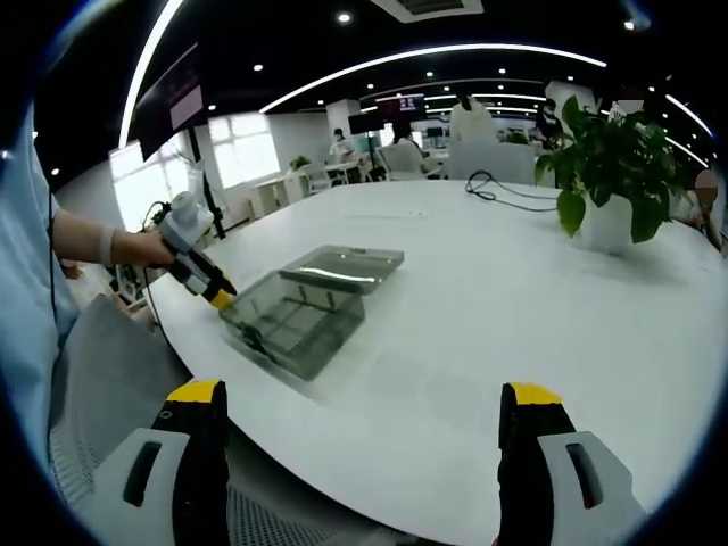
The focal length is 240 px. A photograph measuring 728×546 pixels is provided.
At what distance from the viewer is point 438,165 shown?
2.36m

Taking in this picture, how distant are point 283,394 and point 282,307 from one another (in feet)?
0.51

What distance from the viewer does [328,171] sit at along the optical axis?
3437 millimetres

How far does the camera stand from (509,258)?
0.35 metres

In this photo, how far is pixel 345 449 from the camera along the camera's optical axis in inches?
5.99

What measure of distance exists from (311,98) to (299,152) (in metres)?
1.46

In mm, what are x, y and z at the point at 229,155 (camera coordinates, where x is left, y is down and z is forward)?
(2829, -2563, 3971)

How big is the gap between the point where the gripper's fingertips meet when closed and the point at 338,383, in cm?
10.0

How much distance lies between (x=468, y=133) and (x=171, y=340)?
7.952 ft

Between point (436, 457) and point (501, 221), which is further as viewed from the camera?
point (501, 221)

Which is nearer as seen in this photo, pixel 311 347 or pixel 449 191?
pixel 311 347

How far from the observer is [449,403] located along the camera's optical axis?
0.17 metres

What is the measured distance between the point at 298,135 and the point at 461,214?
6008 mm

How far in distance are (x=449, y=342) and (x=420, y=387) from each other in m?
0.06

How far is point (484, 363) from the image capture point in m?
0.20

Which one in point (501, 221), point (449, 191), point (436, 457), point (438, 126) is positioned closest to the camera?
point (436, 457)

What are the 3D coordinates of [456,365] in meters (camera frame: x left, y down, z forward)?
(-0.087, 0.083, 0.205)

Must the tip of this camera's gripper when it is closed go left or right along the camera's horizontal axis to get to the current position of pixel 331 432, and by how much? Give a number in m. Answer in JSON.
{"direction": "left", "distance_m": 0.031}

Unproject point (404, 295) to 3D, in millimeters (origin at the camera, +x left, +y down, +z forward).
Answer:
(-53, 23, 320)

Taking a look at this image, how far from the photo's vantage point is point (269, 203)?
4403 mm

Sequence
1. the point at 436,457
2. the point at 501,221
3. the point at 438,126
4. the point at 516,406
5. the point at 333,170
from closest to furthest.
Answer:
the point at 516,406 < the point at 436,457 < the point at 501,221 < the point at 333,170 < the point at 438,126

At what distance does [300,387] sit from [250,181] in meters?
5.38

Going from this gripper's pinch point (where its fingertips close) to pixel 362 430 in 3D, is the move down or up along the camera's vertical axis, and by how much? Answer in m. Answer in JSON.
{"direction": "down", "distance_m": 0.061}

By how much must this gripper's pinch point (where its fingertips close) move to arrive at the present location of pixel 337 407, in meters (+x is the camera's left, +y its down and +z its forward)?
(0.028, 0.053, 0.064)

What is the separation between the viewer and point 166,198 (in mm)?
3162

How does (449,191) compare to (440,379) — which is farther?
(449,191)

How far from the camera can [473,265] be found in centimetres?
35.2
